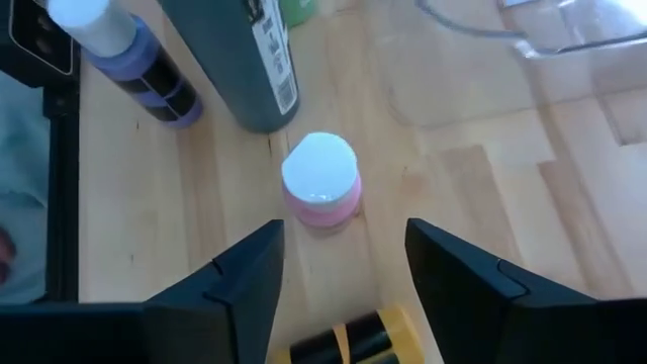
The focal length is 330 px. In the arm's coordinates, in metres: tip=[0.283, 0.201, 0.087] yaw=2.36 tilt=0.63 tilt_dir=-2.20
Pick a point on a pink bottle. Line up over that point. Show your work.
Pink bottle: pixel (320, 176)
Going straight down, the gripper lands at: (356, 250)
Offset right in the image: about -0.011 m
Offset up in the image: about 0.021 m
Image right, in the arm's axes = (cos(yaw), sin(yaw)) = (cos(2.36), sin(2.36)) = (-0.710, 0.704)
Image up, in the arm's axes = (-sin(yaw), cos(yaw)) = (-0.704, -0.710)
Move = offset right * image right + offset up * image up = -0.011 * (-0.710, 0.704) + 0.021 * (-0.704, -0.710) = (-0.007, -0.023) m
Target = tip + move = (0.283, 0.201) + (-0.007, -0.023) = (0.276, 0.178) m
Distance to move = sqrt((-0.007)^2 + (-0.023)^2) = 0.024 m
Lined up before the move (within 0.02 m)? 0.024 >= 0.02, so no
